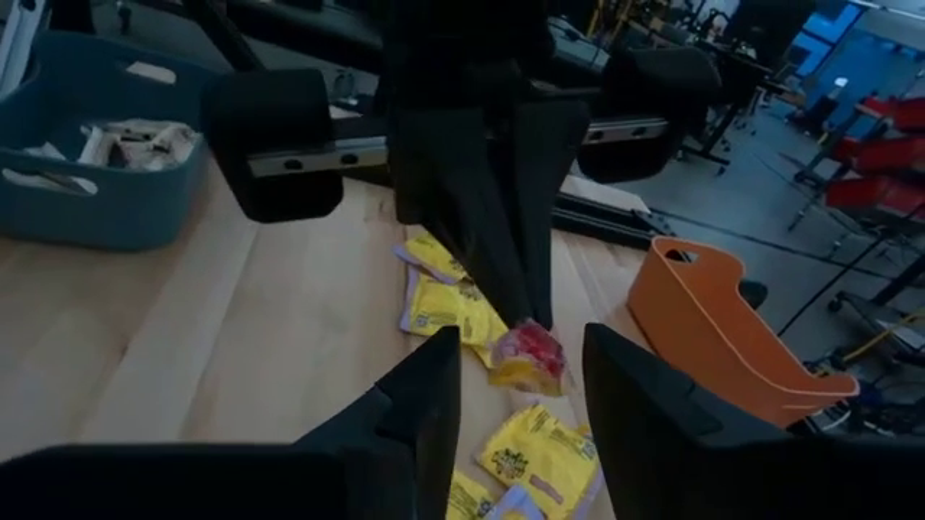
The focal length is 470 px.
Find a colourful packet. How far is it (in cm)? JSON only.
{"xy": [528, 356], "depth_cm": 12.2}
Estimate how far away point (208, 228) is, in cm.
39.5
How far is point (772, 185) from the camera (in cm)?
445.1
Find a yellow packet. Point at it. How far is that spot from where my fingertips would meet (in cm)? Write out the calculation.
Where the fingertips would meet: at (512, 342), depth ≈ 10.9 cm
Yellow packet: at (538, 455), depth ≈ 32.3 cm
Forward = object depth - fingertip depth = 32.3 - 10.9 = 21.4 cm
Right of the fingertips ≈ 3.9 cm
Down from the fingertips ≈ 11.5 cm
Distance = √(forward² + right² + down²) = √(21.4² + 3.9² + 11.5²) = 24.6 cm
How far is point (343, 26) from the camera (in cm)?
74.1
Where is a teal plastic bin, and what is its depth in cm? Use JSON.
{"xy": [81, 91], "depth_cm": 42.1}
